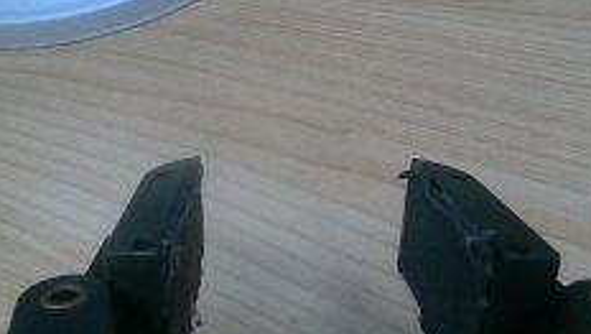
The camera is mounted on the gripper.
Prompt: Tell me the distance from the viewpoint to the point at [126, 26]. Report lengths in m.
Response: Its depth is about 0.227 metres.

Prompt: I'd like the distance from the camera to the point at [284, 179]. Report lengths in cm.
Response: It's roughly 17.4 centimetres from the lens.

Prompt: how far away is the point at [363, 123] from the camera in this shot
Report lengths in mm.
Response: It's roughly 189 millimetres from the lens.

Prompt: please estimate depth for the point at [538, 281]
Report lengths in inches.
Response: The camera is 2.9 inches from the point at [538, 281].

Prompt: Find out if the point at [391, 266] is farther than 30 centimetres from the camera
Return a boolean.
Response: false

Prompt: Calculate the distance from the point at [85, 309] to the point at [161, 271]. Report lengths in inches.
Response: I get 0.4 inches.

